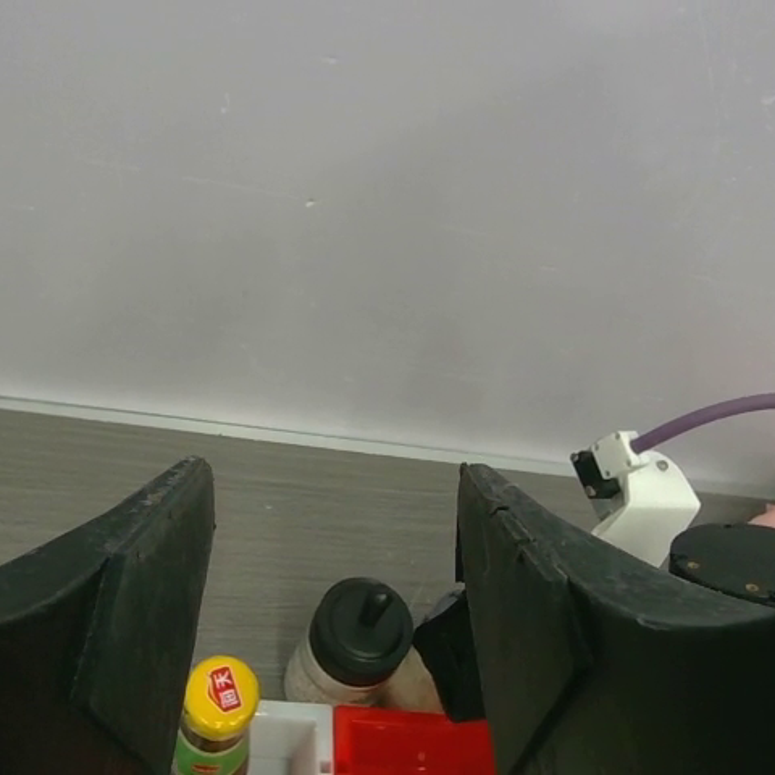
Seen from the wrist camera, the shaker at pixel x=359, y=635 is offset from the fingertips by 0.011 meters right.
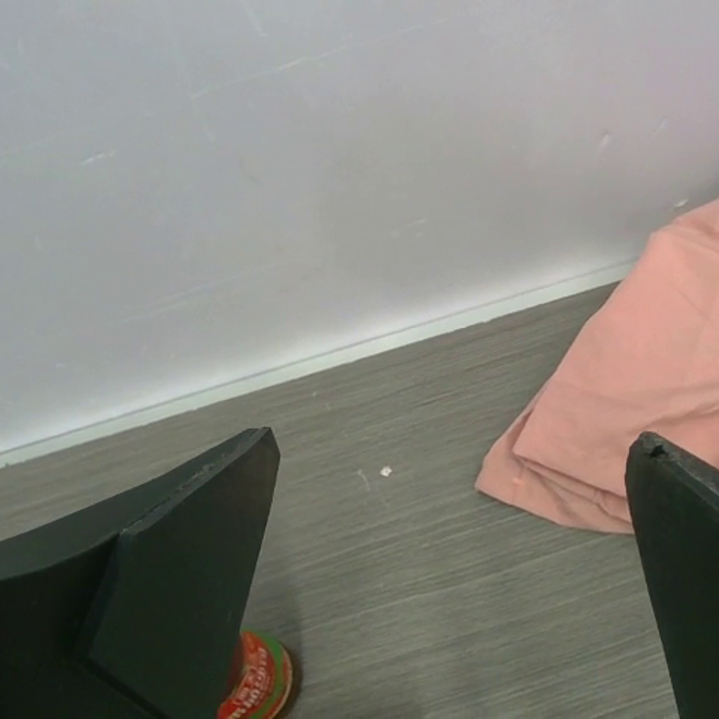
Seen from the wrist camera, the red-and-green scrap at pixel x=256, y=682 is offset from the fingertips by 0.106 meters left.
